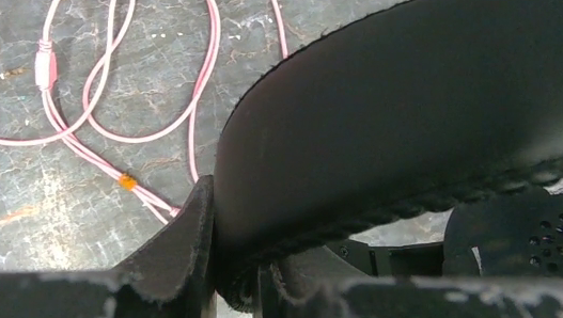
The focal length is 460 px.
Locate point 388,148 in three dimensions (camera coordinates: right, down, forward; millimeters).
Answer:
(15, -2, 67)

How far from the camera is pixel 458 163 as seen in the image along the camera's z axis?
63mm

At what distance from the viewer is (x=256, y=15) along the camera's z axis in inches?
14.83

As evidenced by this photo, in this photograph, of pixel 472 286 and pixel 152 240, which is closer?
pixel 472 286

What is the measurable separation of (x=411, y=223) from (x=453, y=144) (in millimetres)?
366

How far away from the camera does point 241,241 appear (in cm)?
8.2

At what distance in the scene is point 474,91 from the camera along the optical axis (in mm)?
64

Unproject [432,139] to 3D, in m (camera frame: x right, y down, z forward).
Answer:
(0.020, -0.003, 0.065)

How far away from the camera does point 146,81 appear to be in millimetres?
350

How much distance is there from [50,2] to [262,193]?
32.8 cm

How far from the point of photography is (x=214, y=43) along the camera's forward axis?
1.195ft

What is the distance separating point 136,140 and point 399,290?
0.331 m

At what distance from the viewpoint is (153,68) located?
0.351 metres

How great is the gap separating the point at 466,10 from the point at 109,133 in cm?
31.2

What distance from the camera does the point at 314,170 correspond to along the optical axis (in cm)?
7.3

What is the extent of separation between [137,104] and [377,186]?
31.1 cm

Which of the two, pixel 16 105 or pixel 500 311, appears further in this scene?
pixel 16 105

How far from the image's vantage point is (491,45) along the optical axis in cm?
6.5

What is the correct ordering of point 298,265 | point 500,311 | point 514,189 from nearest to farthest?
point 500,311, point 514,189, point 298,265

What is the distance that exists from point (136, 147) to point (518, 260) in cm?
26.4

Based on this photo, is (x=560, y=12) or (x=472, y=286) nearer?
(x=472, y=286)

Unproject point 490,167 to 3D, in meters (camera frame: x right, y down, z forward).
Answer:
(0.026, 0.001, 0.061)

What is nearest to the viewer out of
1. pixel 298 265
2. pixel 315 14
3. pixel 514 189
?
pixel 514 189
